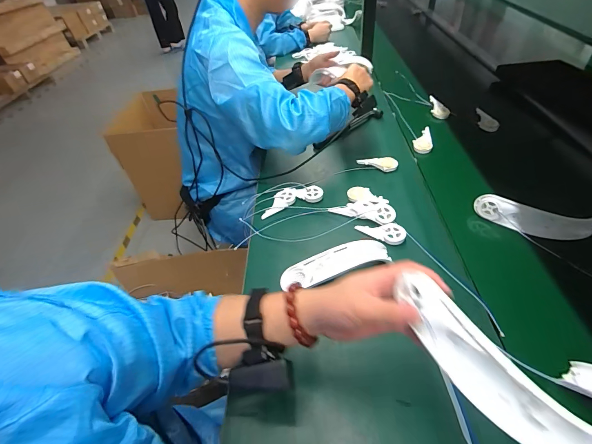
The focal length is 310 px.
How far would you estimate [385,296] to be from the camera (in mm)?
316

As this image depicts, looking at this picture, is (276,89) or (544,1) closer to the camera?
(276,89)

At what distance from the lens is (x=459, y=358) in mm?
275

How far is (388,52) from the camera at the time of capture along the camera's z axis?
4.543 feet

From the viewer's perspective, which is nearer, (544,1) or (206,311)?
(206,311)

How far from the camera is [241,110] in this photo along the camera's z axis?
0.68m

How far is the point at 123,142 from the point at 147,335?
4.513ft

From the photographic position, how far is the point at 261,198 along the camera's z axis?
0.72 meters

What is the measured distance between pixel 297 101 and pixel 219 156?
343mm

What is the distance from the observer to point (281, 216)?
2.214 ft

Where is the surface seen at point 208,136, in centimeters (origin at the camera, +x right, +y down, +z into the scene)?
(-23.9, -23.2, 85.0)

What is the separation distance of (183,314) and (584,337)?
550mm

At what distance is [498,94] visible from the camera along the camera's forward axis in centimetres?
103.0

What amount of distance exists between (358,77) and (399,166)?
0.810 feet

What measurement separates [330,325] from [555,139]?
914mm

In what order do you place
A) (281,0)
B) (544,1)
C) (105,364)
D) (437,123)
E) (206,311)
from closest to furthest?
(105,364) < (206,311) < (281,0) < (437,123) < (544,1)

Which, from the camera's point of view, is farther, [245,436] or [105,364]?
[245,436]

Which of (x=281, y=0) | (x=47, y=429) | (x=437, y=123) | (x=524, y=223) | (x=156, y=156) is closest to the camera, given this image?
(x=47, y=429)

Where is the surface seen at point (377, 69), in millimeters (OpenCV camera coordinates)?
(356, -666, 1365)

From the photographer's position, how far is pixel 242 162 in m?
0.89

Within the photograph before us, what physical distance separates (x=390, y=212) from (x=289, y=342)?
36.0 cm

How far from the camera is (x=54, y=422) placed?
191 mm

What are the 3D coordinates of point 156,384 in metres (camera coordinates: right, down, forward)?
(-0.141, 0.164, 0.315)
